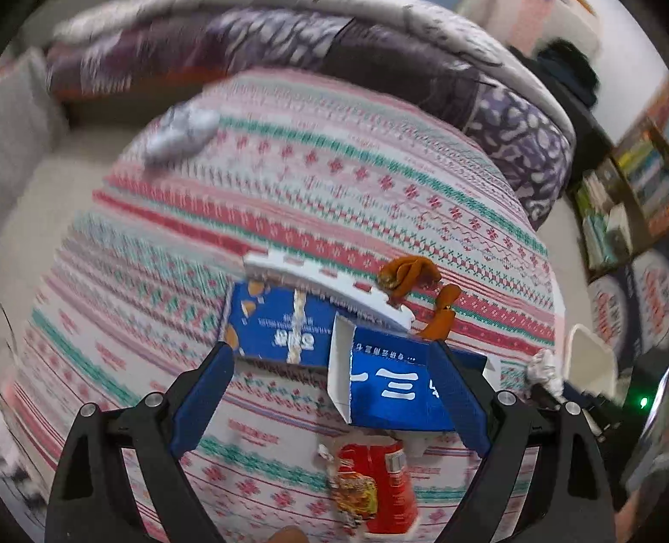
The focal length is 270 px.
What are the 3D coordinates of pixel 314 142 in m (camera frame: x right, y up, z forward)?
(-0.022, 0.147, 0.275)

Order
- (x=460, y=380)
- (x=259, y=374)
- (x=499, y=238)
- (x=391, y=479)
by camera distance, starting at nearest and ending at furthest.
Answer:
(x=460, y=380) → (x=391, y=479) → (x=259, y=374) → (x=499, y=238)

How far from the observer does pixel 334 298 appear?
0.20m

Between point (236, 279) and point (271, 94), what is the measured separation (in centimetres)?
28.0

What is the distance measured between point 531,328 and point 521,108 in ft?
1.28

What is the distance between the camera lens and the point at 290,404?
0.18 m

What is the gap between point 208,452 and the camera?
0.15 metres

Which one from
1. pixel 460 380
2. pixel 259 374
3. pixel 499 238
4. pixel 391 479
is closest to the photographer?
pixel 460 380

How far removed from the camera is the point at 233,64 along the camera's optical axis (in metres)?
0.36

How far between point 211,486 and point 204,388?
5.78 inches

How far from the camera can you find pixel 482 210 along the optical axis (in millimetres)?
283

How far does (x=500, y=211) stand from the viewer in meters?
0.29

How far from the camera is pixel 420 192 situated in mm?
272

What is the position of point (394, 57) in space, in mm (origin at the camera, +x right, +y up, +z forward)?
(99, 351, 322)

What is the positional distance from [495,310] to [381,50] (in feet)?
1.39

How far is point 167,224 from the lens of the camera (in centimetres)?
21.3

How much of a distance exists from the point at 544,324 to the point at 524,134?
338mm

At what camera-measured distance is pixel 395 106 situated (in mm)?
344

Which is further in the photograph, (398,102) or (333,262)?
(398,102)

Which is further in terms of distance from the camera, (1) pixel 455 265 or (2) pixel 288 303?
(1) pixel 455 265

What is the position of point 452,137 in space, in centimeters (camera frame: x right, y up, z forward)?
(18.5, 20.9, 34.5)

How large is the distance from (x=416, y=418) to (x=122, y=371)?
225mm

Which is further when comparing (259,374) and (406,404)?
(259,374)
